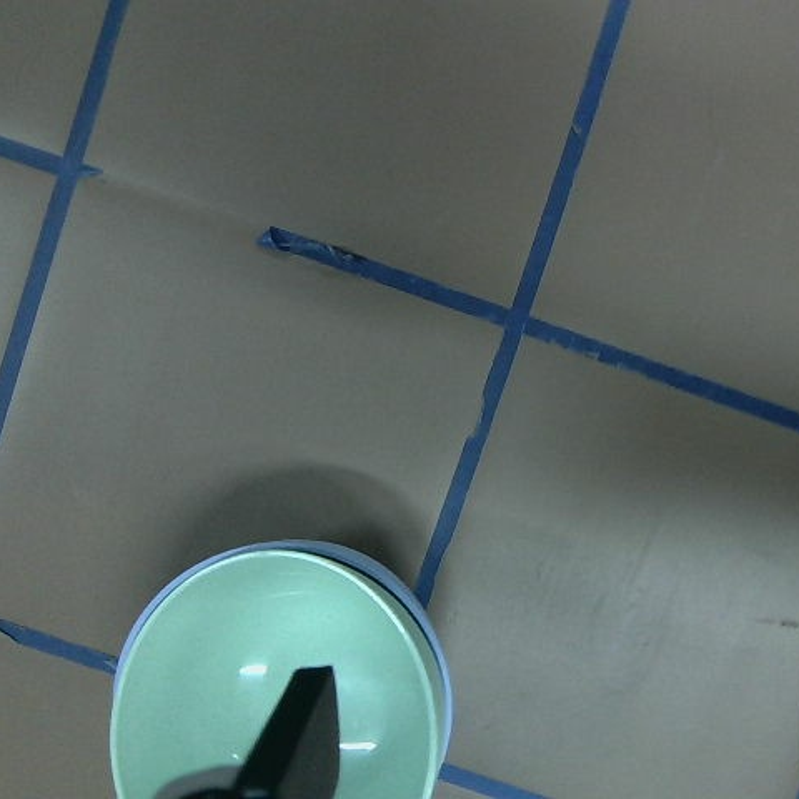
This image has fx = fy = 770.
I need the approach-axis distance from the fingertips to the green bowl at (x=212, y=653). The green bowl at (x=212, y=653): 21.6 cm.
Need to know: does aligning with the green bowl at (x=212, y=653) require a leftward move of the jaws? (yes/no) yes
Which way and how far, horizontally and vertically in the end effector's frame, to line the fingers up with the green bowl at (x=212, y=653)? It's 16.2 cm to the left and 9.3 cm down.
